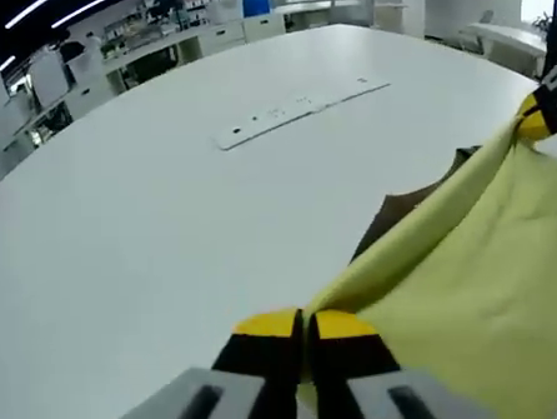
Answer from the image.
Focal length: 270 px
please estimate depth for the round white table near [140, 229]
Roughly 23.6 cm.
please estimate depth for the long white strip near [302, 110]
Roughly 33.8 cm.
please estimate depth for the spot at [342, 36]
Roughly 68.8 cm.
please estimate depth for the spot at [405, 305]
Roughly 13.0 cm.
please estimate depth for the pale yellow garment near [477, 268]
Roughly 13.4 cm.
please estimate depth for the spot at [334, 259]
Roughly 17.9 cm.
